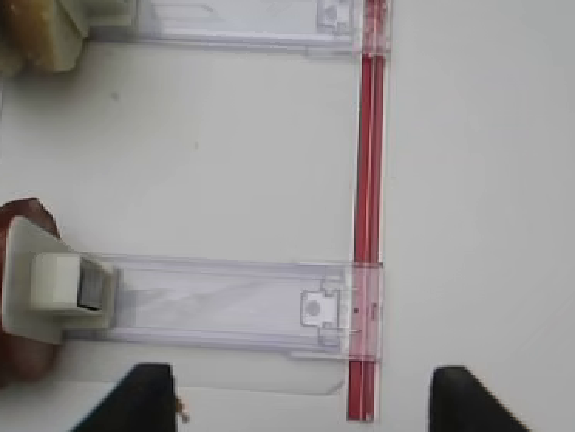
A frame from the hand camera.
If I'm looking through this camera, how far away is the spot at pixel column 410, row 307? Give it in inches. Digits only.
11.7
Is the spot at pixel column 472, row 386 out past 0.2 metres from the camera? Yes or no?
No.
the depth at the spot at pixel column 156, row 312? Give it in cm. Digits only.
30.1
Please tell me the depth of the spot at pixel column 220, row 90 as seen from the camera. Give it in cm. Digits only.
32.3
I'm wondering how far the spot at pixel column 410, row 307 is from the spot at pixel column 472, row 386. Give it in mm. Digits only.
192
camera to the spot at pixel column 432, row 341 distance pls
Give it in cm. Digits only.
29.5
